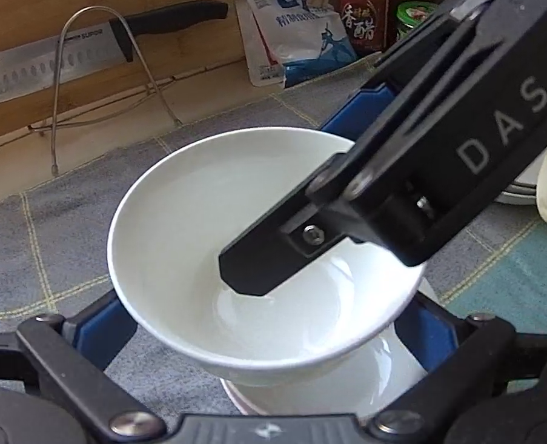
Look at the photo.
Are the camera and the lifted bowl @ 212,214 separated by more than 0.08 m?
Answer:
Yep.
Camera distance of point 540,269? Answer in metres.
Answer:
0.304 m.
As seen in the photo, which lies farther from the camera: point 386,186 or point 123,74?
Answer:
Point 123,74.
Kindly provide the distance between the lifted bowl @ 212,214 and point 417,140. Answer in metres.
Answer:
0.126 m.
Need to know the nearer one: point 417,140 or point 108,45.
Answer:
Point 417,140.
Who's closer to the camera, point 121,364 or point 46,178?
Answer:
Point 121,364.
